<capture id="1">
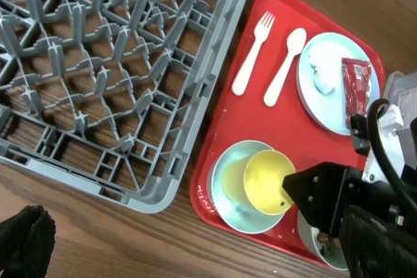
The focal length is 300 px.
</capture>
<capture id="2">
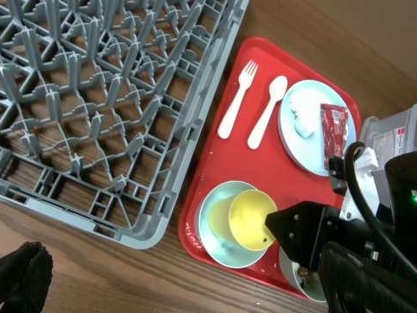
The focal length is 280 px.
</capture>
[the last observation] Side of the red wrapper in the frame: right.
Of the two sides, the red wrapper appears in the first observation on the right.
